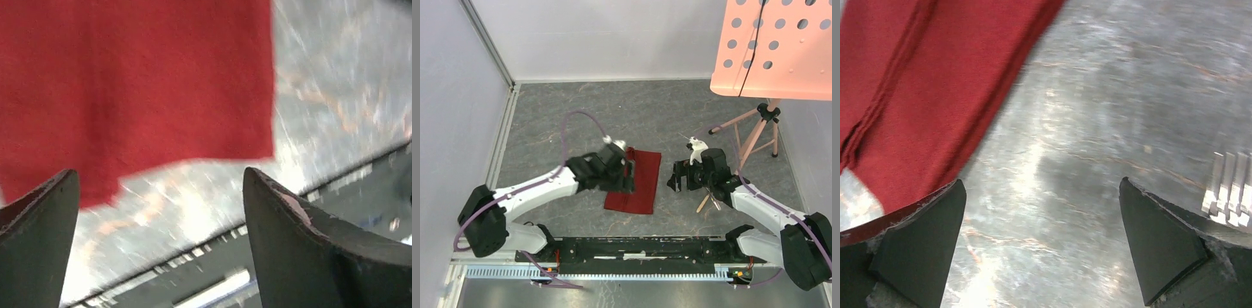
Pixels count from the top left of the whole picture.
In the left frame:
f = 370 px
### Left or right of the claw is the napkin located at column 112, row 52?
Left

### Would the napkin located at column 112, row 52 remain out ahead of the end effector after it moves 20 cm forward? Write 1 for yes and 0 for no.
0

